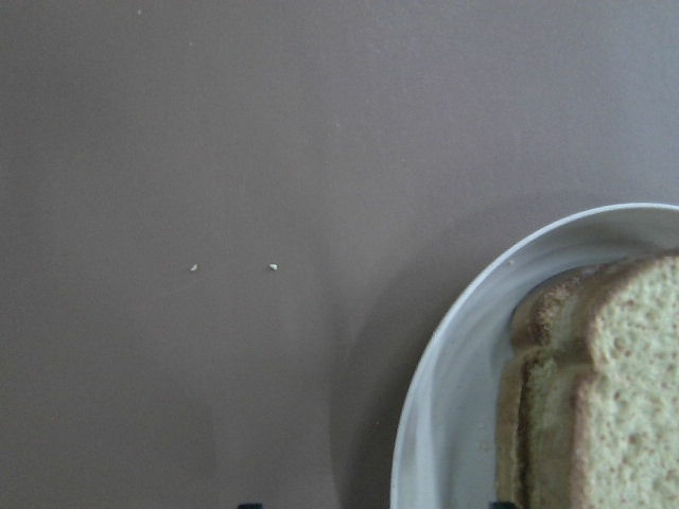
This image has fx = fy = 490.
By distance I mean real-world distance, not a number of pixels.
A straight line from the spot at pixel x=396, y=36 to the spot at pixel x=312, y=294 would be 4 inches long.
The spot at pixel x=47, y=74 appears at a camera distance of 7 inches.
For the spot at pixel x=314, y=69 versus the spot at pixel x=102, y=450, closer to the camera is the spot at pixel x=102, y=450.
